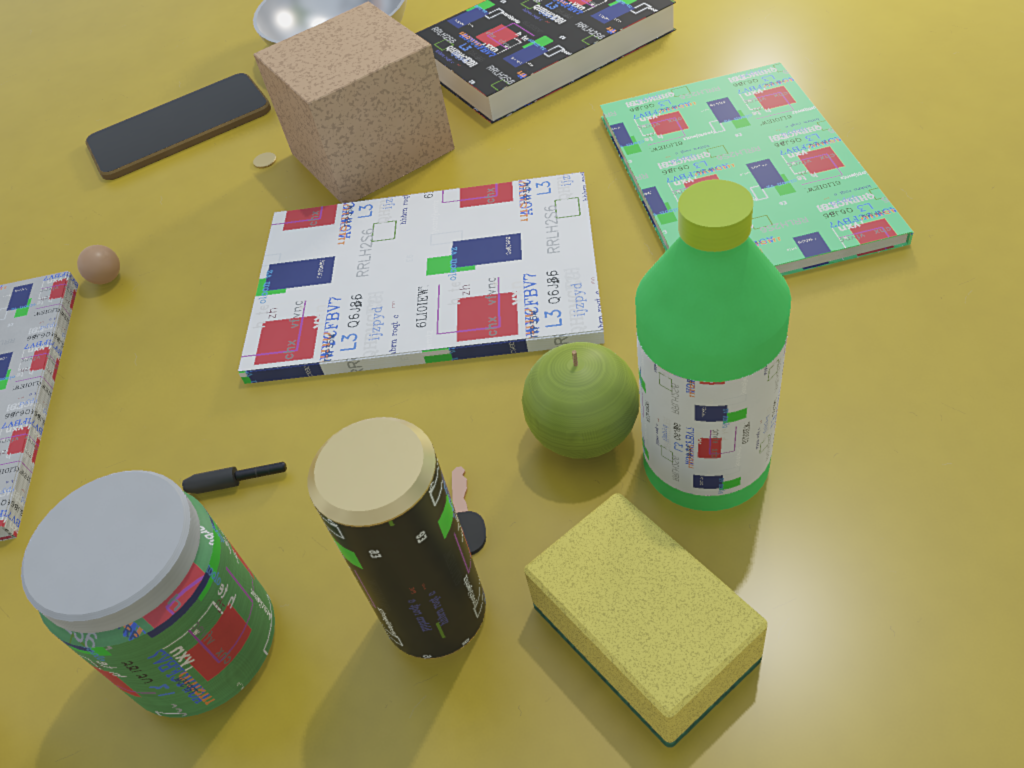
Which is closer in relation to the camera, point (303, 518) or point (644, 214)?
point (303, 518)

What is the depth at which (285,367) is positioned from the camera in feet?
1.900

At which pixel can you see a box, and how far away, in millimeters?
(358, 100), 648 millimeters

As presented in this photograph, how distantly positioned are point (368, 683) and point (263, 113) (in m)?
0.540

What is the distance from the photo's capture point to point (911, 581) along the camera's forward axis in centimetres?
44.0

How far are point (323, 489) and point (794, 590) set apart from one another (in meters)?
0.238

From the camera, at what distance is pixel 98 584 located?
37.7 centimetres

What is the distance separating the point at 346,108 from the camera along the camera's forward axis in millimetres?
646

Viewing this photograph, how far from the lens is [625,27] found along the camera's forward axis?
0.759 meters

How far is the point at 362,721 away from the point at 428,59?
0.459m

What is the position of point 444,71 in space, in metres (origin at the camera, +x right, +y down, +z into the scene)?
(-0.058, -0.267, 0.773)

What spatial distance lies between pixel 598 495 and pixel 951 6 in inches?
21.95

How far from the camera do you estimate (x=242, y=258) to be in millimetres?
674

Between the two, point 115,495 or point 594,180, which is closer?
point 115,495

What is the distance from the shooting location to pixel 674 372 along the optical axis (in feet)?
1.328

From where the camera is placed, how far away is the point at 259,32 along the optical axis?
805 mm

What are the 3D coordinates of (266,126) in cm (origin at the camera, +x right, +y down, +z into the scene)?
(-21.3, -22.4, 78.6)

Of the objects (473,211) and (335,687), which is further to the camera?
(473,211)

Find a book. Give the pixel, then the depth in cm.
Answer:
[762, 155], 64.7 cm
